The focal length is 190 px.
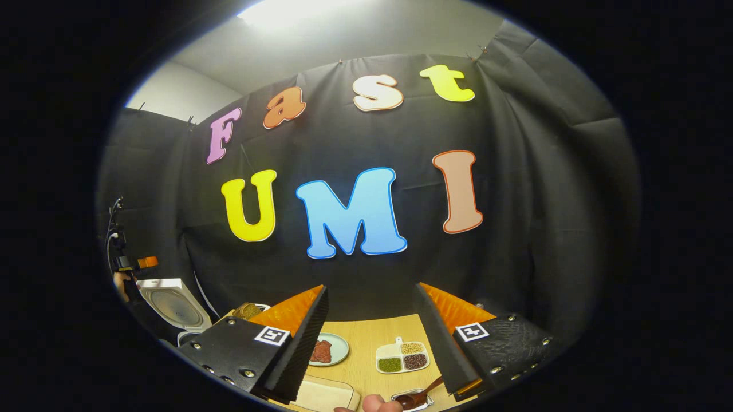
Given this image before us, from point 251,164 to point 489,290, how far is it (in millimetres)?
1138

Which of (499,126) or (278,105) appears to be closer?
(499,126)

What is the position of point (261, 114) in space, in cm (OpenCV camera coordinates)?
(-47.0, -48.1, 61.3)

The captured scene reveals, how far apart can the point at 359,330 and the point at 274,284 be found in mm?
392

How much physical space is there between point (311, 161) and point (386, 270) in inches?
19.50

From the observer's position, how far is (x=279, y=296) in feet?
2.03

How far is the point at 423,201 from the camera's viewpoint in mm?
559

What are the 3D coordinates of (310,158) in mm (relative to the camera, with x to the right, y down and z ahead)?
(-197, -201, 594)

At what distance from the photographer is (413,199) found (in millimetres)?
561

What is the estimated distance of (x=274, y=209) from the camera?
23.84 inches

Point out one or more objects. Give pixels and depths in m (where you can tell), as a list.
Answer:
- spoon (421, 397)
- bench (366, 343): 0.471 m

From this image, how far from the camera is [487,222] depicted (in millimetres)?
548

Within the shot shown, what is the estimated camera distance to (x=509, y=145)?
489 mm

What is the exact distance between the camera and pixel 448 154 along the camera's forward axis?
1.792ft

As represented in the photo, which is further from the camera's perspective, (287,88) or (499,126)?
(287,88)

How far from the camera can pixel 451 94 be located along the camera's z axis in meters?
0.54

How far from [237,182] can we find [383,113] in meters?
0.65
